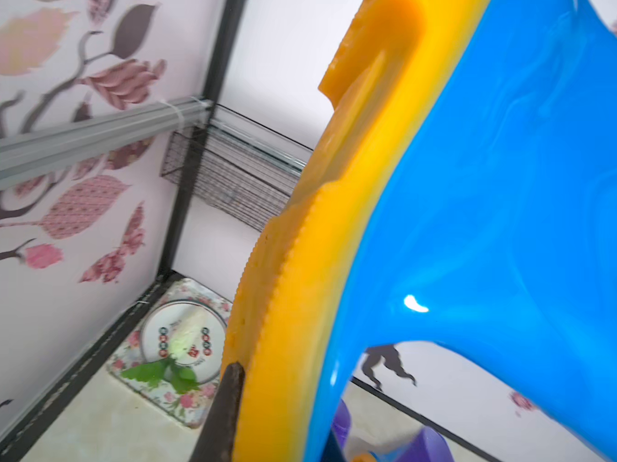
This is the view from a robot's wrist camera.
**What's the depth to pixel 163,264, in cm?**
72.7 centimeters

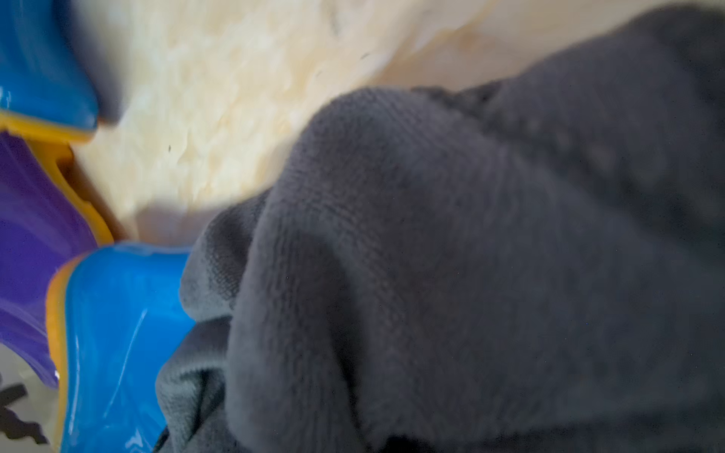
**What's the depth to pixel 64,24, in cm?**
21.3 centimeters

